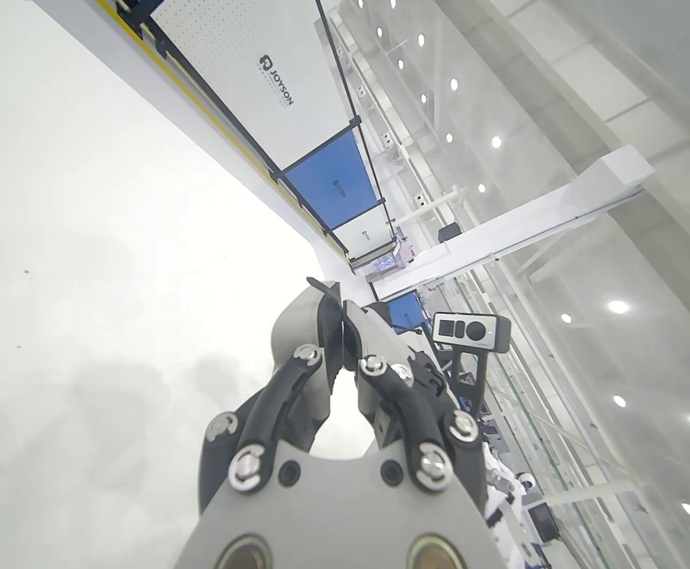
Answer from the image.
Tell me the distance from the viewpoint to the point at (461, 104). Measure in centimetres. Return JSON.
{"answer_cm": 456.8}
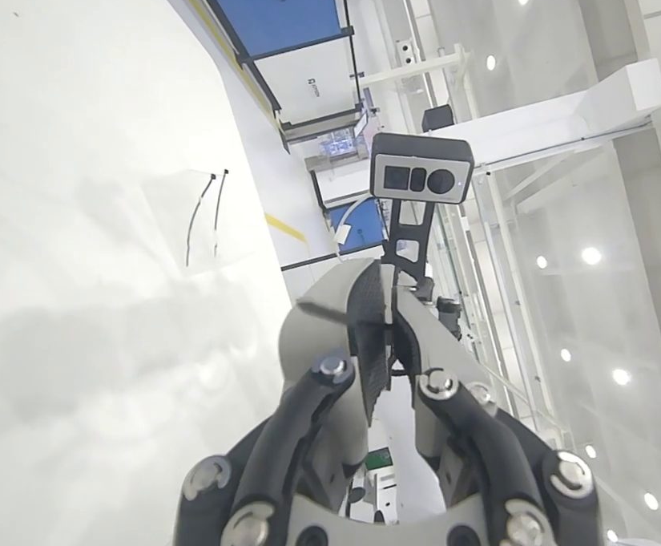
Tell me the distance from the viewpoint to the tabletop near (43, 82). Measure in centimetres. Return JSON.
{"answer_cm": 28.7}
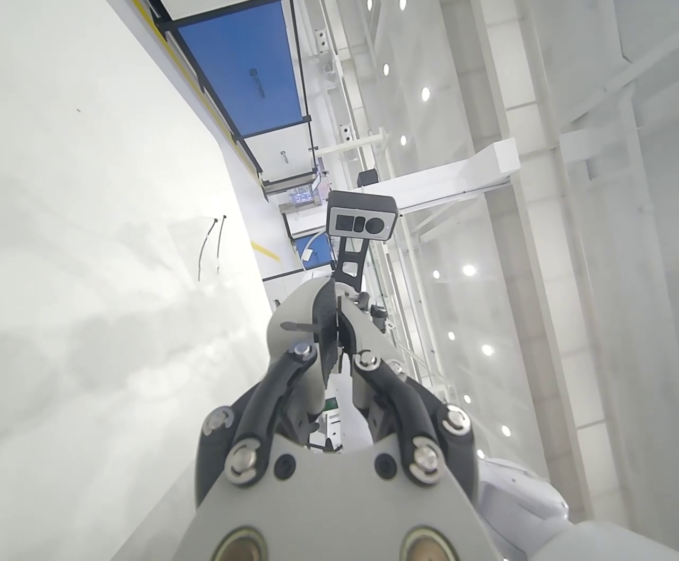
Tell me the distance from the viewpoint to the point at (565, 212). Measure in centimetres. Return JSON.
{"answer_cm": 299.0}
